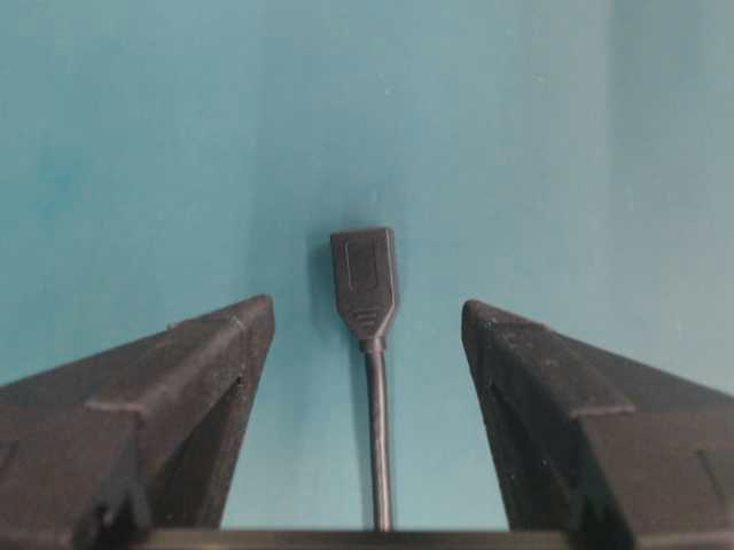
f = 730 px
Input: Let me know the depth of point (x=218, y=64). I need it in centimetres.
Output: About 23.6 centimetres.
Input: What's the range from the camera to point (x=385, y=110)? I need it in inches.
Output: About 9.3 inches.
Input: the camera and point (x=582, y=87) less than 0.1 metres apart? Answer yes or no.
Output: No.
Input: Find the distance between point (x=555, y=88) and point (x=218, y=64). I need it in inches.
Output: About 4.3 inches.
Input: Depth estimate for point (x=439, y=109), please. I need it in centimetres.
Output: About 23.5 centimetres.
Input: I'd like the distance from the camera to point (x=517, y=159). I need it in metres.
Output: About 0.235 metres.
